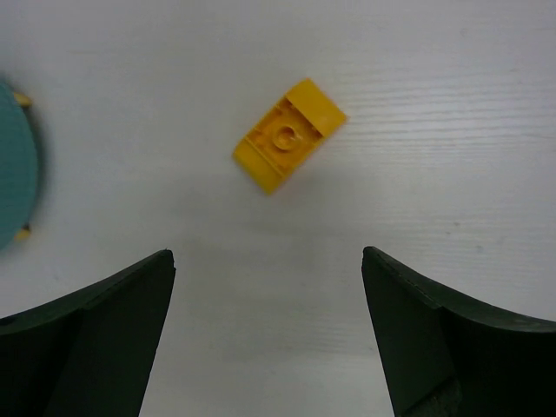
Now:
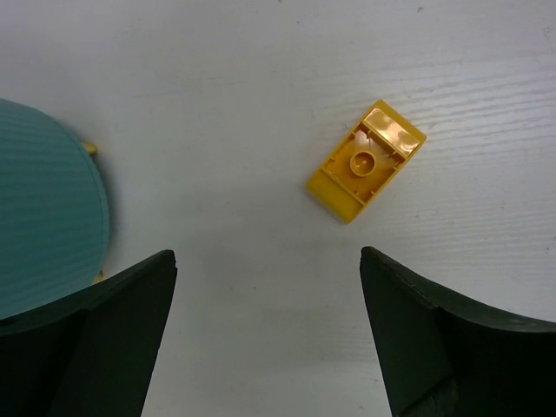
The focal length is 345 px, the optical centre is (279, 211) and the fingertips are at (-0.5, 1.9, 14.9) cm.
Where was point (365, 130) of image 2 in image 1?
[288, 105]
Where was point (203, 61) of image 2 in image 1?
[146, 23]
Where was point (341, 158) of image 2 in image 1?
[267, 131]
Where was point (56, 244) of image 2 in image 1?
out of view
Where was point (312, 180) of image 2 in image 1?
[238, 150]
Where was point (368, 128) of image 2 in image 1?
[291, 103]
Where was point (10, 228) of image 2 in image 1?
out of view
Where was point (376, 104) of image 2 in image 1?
[303, 82]
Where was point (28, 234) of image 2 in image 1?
out of view
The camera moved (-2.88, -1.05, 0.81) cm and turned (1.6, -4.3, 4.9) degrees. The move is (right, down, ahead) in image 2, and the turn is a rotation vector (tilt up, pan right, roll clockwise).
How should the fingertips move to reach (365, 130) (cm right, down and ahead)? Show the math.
In image 1: (288, 105)
Lens distortion: small
Corrected for the turn = (288, 105) rotated by (-1.6, 4.3, -4.9) degrees = (305, 114)
Parallax in x = 305 - 365 = -60 px
Pixels from centre = 305 - 279 = 26 px
Depth = (focal length * move right - pixels from centre * move ahead) / parallax = (345 * (-2.88) - 26 * 0.81) / (-60) = (-993.6 - 21.06) / (-60) = -1014.66 / (-60) = 16.9 cm
Right of the camera = (x - centre x) * depth / focal length = (365 - 279) * 16.9 / 345 = 4.2 cm
Down from the camera = (y - centre y) * depth / focal length = (130 - 211) * 16.9 / 345 = -4.0 cm
Offset = (right, down, depth) - fingertips = (4.2, -4.0, 16.9) - (-0.5, 1.9, 14.9) = (4.7, -5.9, 2.0) cm
Between the fingers? no
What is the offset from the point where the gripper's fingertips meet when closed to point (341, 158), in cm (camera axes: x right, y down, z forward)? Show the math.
In image 1: (267, 131)
Lens distortion: small
Corrected for the turn = (267, 131) rotated by (-1.6, 4.3, -4.9) degrees = (287, 141)
Parallax in x = 287 - 341 = -54 px
Pixels from centre = 287 - 279 = 8 px
Depth = (focal length * move right - pixels from centre * move ahead) / parallax = (345 * (-2.88) - 8 * 0.81) / (-54) = (-993.6 - 6.48) / (-54) = -1000.08 / (-54) = 18.5 cm
Right of the camera = (x - centre x) * depth / focal length = (341 - 279) * 18.5 / 345 = 3.3 cm
Down from the camera = (y - centre y) * depth / focal length = (158 - 211) * 18.5 / 345 = -2.8 cm
Offset = (right, down, depth) - fingertips = (3.3, -2.8, 18.5) - (-0.5, 1.9, 14.9) = (3.8, -4.7, 3.6) cm
Between the fingers? no
